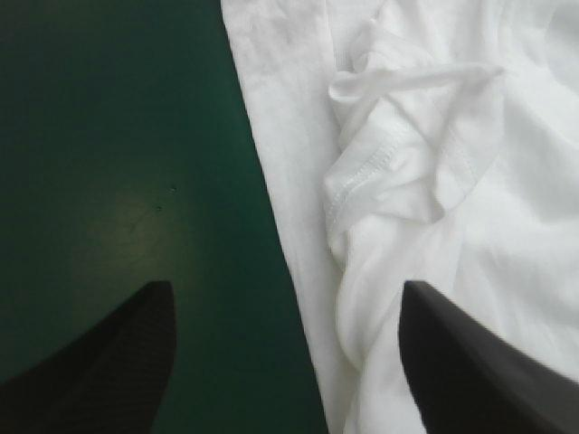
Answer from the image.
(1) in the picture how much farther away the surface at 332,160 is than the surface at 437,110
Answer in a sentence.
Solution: The depth of the surface at 332,160 minus the depth of the surface at 437,110 comes out to 31 mm.
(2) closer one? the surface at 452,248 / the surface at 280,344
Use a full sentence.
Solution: Of the surface at 452,248 and the surface at 280,344, the lower depth value goes to the surface at 452,248.
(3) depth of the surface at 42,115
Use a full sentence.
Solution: The camera is separated from the surface at 42,115 by 237 mm.
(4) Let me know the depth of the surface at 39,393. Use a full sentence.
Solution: The z-distance from the camera to the surface at 39,393 is 68 mm.
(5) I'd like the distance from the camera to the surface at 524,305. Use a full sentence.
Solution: In this image, the depth of the surface at 524,305 is roughly 225 mm.
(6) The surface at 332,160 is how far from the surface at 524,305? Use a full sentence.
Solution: The surface at 524,305 and the surface at 332,160 are 120 mm apart.
